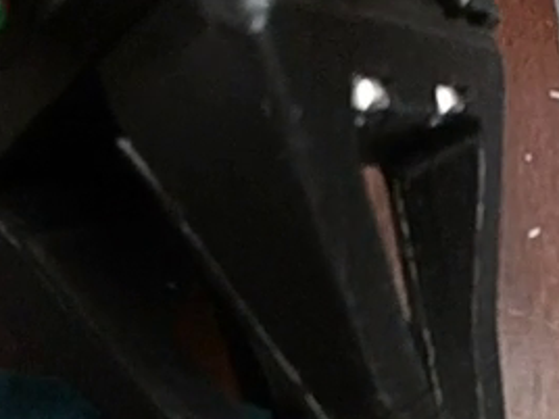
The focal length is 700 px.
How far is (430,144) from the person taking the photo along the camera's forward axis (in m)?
0.098

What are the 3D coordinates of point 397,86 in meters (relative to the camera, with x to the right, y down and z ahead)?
(0.013, -0.014, 0.076)

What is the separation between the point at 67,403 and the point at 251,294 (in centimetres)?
6.8

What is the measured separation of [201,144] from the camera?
0.210 ft

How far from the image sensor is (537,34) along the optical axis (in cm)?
21.3

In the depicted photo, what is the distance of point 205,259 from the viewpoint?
0.070 m

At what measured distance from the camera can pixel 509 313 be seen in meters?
0.142

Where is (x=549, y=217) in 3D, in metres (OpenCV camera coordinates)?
(0.065, 0.001, 0.161)

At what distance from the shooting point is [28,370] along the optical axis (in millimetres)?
128

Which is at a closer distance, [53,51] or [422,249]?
[53,51]

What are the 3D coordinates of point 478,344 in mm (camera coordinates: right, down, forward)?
(27, 18, 92)

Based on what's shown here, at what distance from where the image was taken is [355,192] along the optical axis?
0.066 m

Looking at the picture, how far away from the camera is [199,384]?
9.5 cm

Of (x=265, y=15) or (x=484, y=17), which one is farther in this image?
(x=484, y=17)

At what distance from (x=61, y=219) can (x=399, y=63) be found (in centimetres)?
4.9

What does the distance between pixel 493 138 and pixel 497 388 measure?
0.036 meters

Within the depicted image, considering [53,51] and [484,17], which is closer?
[53,51]

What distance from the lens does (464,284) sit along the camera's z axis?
94mm

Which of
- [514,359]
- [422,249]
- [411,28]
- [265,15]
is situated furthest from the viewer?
[514,359]

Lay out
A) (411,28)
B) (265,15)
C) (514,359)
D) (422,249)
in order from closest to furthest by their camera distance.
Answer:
(265,15), (411,28), (422,249), (514,359)

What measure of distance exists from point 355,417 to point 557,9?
200mm

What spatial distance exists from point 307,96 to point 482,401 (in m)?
0.052
